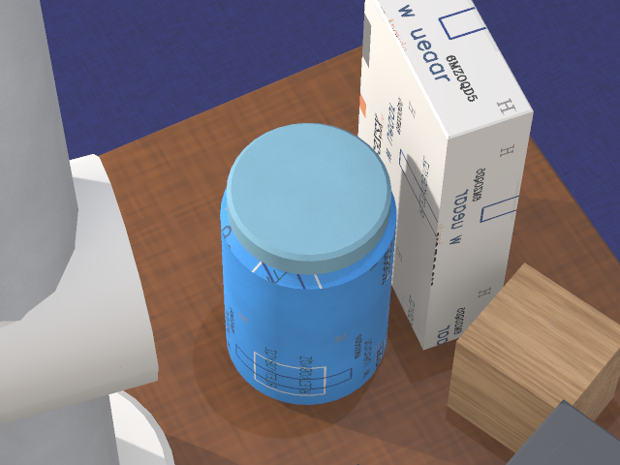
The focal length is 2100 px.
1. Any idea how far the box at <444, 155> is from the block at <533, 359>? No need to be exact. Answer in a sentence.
The 3D distance between the box at <444, 155> and the block at <533, 359> comes to 12 cm.
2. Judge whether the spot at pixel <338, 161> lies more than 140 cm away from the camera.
No
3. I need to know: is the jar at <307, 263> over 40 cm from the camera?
Yes
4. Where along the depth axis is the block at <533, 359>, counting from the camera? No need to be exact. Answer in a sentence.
From the viewpoint of this photo, the block at <533, 359> is 93 cm away.
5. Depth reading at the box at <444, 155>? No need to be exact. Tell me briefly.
The camera depth at the box at <444, 155> is 87 cm.
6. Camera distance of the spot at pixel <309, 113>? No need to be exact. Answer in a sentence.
Measured from the camera, the spot at pixel <309, 113> is 108 cm away.
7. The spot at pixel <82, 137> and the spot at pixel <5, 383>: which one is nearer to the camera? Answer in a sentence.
Between the spot at pixel <82, 137> and the spot at pixel <5, 383>, the one closer to the camera is the spot at pixel <5, 383>.
